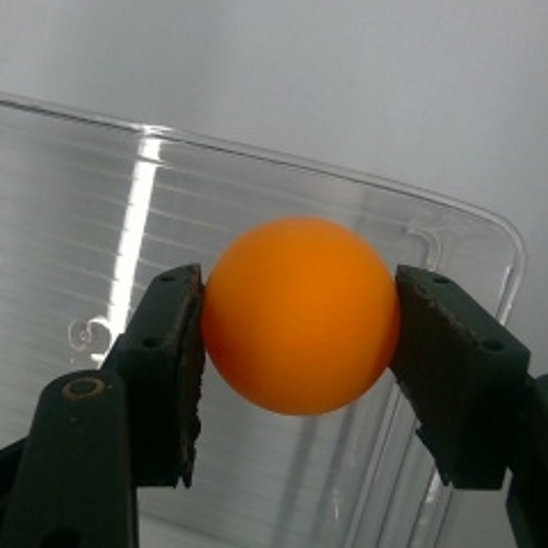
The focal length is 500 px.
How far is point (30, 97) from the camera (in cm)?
20.3
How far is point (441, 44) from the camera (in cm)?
18.1
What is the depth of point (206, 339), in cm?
8.9
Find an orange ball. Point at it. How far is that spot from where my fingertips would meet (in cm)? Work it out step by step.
Where the fingertips would meet: at (298, 307), depth ≈ 11.4 cm
Orange ball: at (300, 313), depth ≈ 7.8 cm
Ahead = object depth - fingertip depth = 7.8 - 11.4 = -3.6 cm
Right of the fingertips ≈ -0.3 cm
Down from the fingertips ≈ -0.1 cm
Total distance = √(ahead² + right² + down²) = √((-3.6)² + (-0.3)² + (-0.1)²) = 3.6 cm
